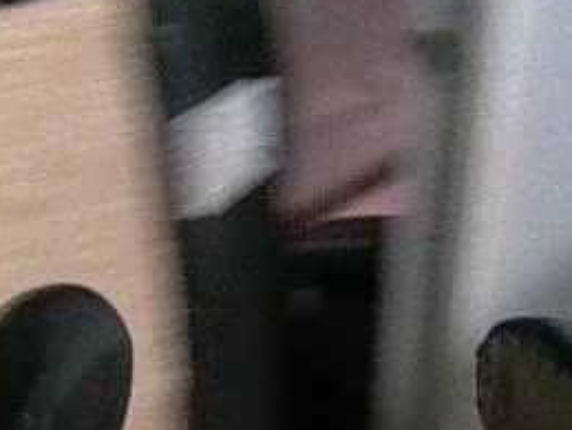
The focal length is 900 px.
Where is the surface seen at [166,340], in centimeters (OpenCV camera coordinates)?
(-4.5, 4.8, 33.5)

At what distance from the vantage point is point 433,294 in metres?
0.501

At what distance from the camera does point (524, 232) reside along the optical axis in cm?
46.7

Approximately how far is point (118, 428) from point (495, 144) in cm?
36.7

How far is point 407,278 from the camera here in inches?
20.09

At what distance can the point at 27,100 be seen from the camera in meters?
0.261

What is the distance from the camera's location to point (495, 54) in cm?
42.1

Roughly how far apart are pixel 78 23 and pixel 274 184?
0.133m

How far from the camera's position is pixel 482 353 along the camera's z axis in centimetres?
11.2

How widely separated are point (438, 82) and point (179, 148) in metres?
0.171

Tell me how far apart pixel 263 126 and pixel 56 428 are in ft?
0.970

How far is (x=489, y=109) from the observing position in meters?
0.435

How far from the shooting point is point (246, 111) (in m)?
0.352

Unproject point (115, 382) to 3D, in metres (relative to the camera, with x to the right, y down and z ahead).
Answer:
(-0.019, 0.019, 0.099)

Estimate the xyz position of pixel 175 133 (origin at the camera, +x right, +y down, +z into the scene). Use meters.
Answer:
(-0.039, -0.028, 0.316)

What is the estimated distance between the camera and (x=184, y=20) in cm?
31.2

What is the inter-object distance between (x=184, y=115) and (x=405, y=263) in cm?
22.4

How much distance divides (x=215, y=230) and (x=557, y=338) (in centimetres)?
26.4
